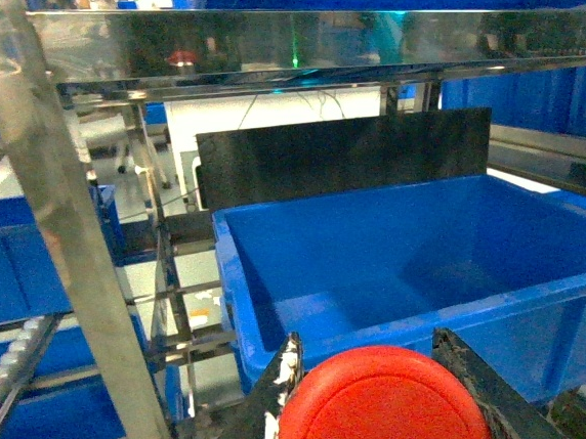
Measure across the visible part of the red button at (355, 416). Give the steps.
Real size ≈ 3.4 cm
Edge pixels: (280, 416), (482, 416)
Size in pixels = 482 - 280 = 202 px
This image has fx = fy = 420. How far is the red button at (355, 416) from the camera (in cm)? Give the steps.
Distance = focal length × real size / size in pixels = 420 × 3.4 / 202 = 7.1 cm
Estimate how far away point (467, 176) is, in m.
0.695
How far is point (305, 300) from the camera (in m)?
0.659
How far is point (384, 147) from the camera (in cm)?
64.4
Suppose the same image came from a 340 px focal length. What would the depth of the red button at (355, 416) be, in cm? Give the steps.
Distance = focal length × real size / size in pixels = 340 × 3.4 / 202 = 5.7 cm
